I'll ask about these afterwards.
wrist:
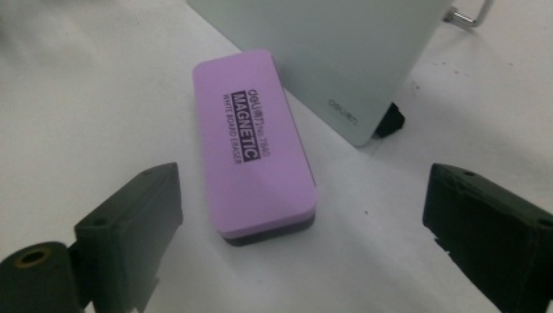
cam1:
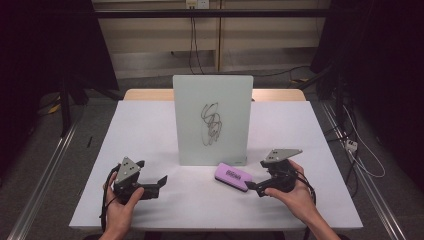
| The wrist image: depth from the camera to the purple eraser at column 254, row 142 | 14.3 cm |
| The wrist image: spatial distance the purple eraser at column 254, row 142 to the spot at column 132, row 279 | 9.0 cm |
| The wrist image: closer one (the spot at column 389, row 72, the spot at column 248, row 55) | the spot at column 389, row 72 |
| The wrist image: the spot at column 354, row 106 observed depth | 15.9 cm |
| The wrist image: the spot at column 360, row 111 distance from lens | 15.6 cm |
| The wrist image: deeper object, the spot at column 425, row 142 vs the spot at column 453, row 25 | the spot at column 453, row 25 |
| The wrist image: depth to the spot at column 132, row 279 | 6.3 cm |
